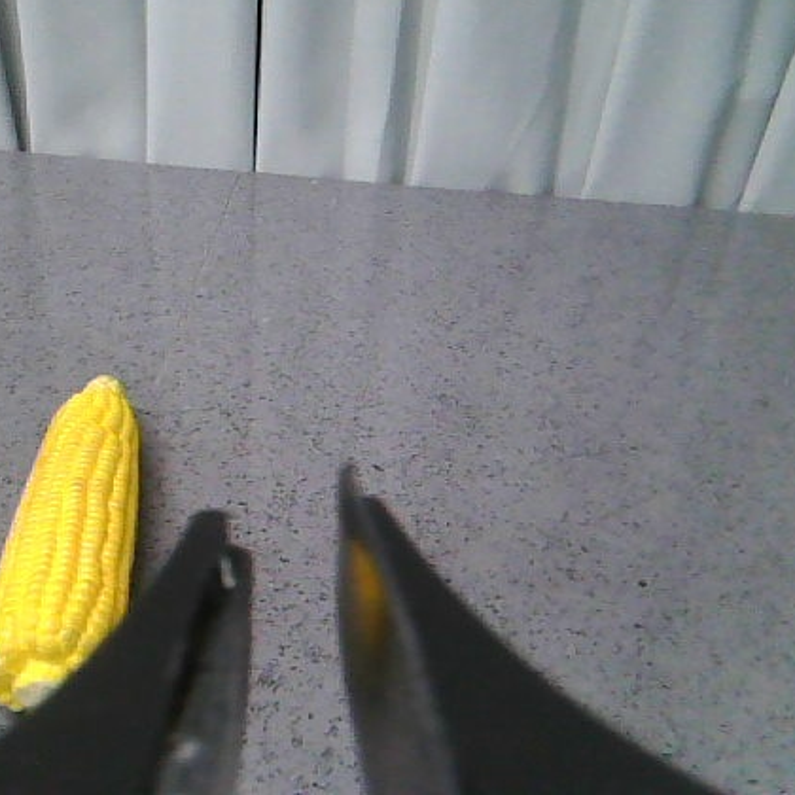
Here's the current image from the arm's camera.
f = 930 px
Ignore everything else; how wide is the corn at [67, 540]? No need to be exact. 5 cm or so.
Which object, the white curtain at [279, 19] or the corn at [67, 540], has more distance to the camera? I think the white curtain.
